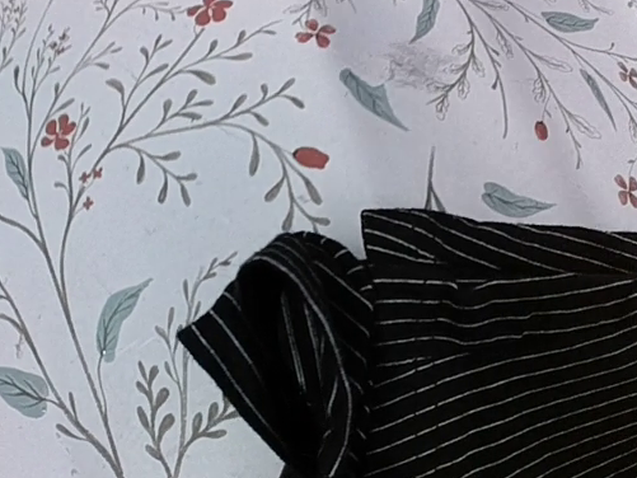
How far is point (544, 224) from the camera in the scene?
0.130 m

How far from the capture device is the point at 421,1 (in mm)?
158

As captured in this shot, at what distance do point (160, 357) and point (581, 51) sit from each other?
0.664 ft

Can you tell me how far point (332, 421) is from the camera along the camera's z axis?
9.3 centimetres

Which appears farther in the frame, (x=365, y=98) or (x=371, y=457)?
(x=365, y=98)

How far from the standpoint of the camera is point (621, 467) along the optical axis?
0.328 ft

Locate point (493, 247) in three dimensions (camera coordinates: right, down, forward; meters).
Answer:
(0.053, 0.002, 0.124)

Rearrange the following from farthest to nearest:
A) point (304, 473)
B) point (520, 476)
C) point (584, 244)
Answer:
point (584, 244) → point (520, 476) → point (304, 473)

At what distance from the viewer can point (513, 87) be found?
146mm

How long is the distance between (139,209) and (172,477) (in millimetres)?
83

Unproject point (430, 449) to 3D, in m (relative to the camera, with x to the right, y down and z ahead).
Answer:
(0.030, 0.057, 0.105)

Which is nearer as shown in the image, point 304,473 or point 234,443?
point 304,473

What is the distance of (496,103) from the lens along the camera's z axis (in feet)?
0.470

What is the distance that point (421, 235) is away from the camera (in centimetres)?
12.4

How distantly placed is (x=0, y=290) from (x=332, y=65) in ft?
0.468

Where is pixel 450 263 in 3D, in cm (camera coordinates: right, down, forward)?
(3.9, 0.7, 12.2)

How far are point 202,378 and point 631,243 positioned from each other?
0.149 m

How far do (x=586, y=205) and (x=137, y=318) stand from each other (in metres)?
0.153

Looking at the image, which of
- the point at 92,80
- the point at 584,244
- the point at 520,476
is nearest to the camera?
the point at 520,476

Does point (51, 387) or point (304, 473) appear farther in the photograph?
point (51, 387)

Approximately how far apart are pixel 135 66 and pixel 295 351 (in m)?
0.124

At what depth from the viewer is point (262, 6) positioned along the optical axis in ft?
0.513

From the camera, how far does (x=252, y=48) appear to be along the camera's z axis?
0.149 meters
